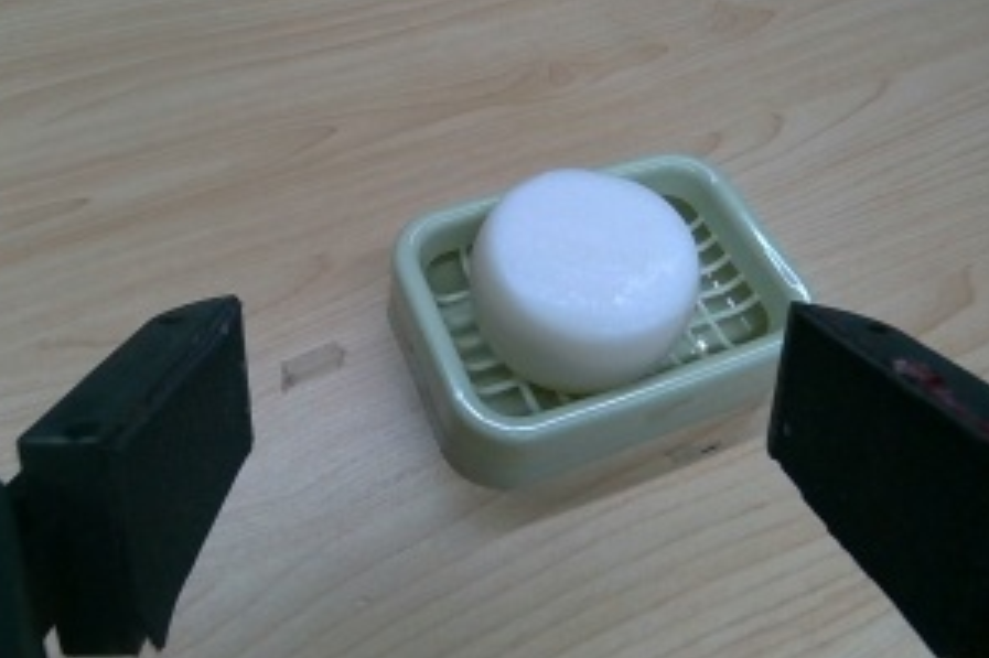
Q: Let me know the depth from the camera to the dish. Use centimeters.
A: About 19.4 centimeters
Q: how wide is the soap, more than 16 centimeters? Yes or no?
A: No
